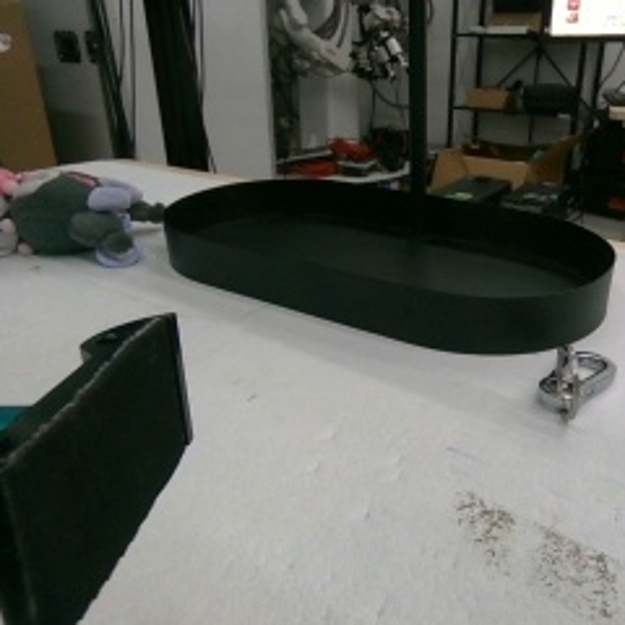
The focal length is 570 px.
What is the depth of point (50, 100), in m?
2.041
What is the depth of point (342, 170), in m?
2.741
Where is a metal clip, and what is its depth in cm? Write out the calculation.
Pixel: (576, 381)
Edge pixels: (555, 370), (598, 395)
Size in pixels = √((598 - 555)² + (395 - 370)²) = 50 px
True size ≈ 2.0 cm
Depth = focal length · true size / size in pixels = 570 · 2.0 / 50 = 22.8 cm
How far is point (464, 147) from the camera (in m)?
2.724
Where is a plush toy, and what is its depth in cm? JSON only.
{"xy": [55, 217], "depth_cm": 36.3}
